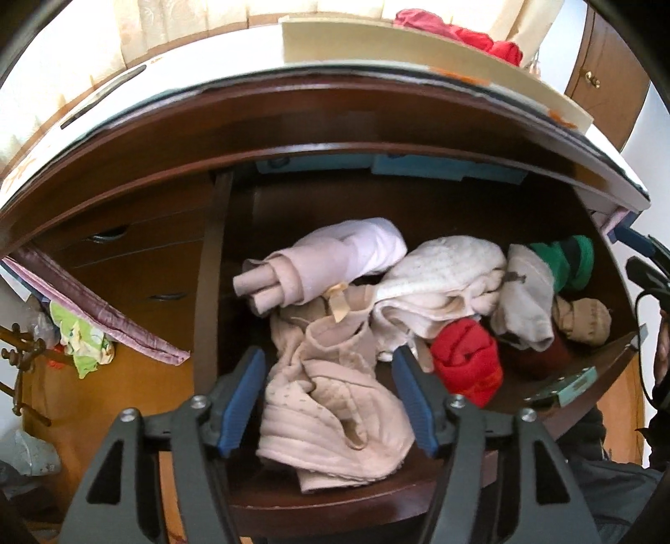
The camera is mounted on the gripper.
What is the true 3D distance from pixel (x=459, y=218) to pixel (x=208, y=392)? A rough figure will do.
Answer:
About 304 millimeters.
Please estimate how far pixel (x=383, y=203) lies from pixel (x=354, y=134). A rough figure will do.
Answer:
About 152 millimeters.
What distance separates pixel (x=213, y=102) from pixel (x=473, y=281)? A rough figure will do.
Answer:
About 210 millimeters.
